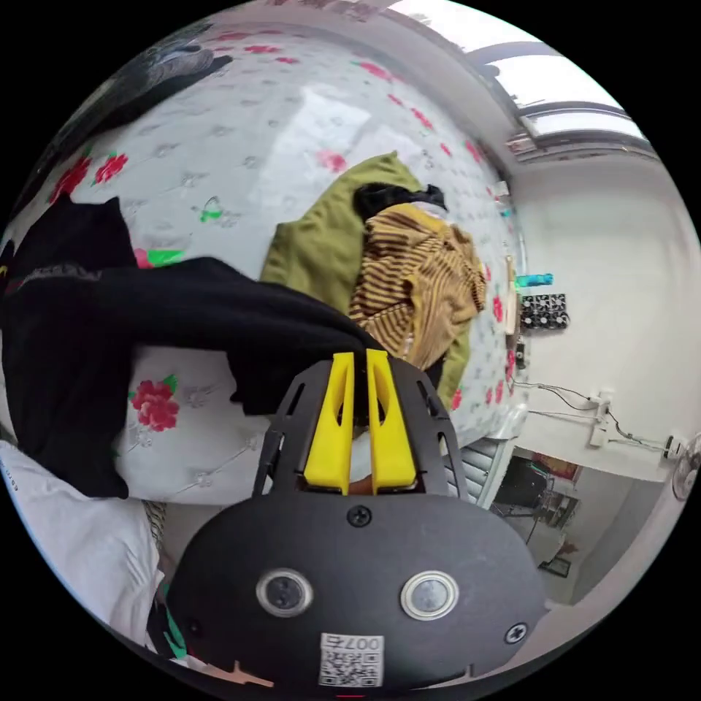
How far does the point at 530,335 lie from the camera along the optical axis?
1.045m

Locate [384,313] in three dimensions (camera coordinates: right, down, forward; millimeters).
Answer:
(63, -86, 389)

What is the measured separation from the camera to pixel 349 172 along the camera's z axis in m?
0.342

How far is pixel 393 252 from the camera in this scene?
37.0 cm

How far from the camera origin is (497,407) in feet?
2.966

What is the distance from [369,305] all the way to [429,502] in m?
0.354

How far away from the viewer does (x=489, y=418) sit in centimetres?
85.1

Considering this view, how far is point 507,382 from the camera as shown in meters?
0.969

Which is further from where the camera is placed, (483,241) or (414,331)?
(483,241)

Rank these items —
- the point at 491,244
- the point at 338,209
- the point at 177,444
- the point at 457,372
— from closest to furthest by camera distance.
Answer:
the point at 177,444
the point at 338,209
the point at 457,372
the point at 491,244

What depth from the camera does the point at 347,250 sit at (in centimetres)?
33.9

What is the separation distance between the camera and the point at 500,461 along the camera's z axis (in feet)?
3.374

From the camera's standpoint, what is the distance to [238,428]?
29.6 centimetres

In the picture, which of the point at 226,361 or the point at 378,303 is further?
the point at 378,303

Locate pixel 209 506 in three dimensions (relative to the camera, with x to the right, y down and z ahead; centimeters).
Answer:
(-26.4, 27.6, 26.6)

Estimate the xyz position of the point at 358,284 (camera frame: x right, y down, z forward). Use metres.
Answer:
(0.013, -0.134, 0.359)

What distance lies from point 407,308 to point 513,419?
1.124 m

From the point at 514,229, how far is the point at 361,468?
1751 millimetres

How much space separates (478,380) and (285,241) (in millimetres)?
800

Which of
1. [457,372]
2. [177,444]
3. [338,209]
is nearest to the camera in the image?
[177,444]

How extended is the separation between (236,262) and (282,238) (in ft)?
0.264

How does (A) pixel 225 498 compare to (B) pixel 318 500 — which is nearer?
(B) pixel 318 500

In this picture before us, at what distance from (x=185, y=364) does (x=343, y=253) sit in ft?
1.038
